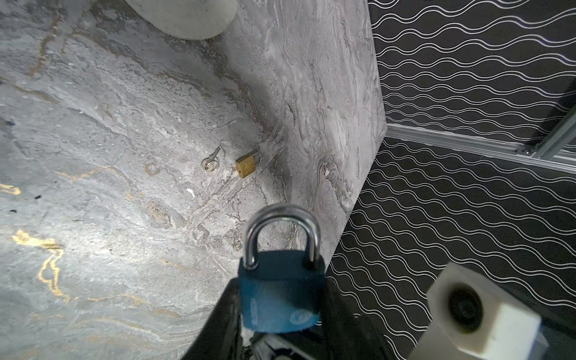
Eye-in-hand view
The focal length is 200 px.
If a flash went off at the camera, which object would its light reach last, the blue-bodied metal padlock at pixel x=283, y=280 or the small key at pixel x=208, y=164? the small key
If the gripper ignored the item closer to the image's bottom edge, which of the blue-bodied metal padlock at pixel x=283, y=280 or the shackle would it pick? the shackle
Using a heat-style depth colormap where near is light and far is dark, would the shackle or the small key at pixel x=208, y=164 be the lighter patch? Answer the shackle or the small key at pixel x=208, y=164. the shackle
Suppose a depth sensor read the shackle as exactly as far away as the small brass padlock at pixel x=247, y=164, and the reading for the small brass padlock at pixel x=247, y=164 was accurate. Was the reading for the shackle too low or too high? too high
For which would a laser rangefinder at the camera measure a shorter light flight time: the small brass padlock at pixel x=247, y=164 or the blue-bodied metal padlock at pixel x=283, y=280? the blue-bodied metal padlock
